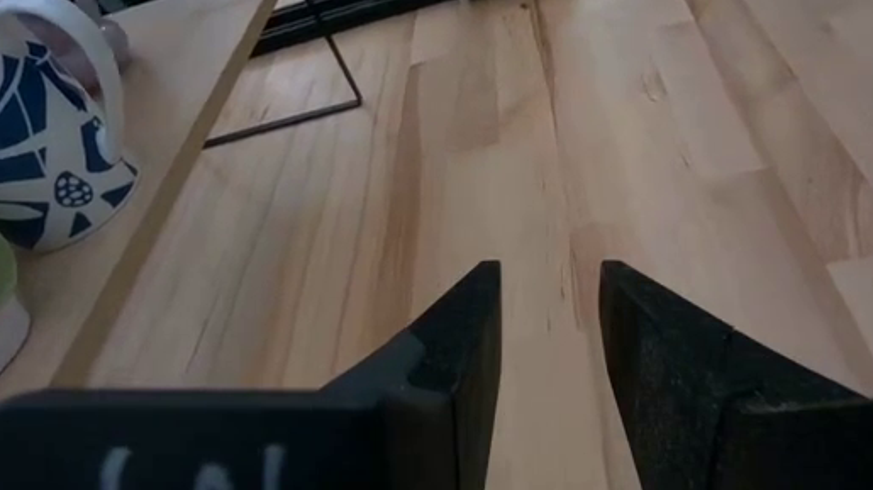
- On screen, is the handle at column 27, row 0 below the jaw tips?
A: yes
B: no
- B
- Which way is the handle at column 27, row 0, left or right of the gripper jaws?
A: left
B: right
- A
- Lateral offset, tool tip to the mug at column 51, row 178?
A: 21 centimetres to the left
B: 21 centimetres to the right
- A
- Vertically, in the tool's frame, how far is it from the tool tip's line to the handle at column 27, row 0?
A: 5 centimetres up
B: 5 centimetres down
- A
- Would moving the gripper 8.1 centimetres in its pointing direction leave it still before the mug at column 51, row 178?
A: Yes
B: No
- A
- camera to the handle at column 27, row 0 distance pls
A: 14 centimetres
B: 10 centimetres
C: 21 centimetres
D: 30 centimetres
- C
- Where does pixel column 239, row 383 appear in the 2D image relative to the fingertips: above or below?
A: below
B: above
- A
